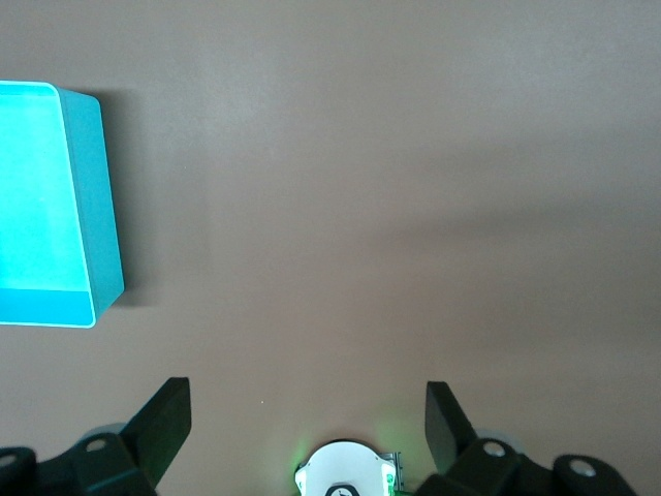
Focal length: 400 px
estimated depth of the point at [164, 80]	55.7 cm
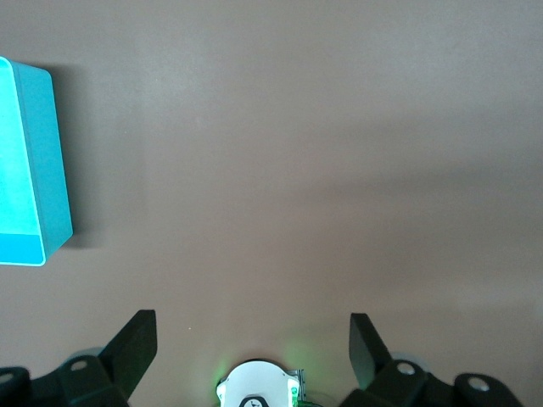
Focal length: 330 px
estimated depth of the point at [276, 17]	52.7 cm
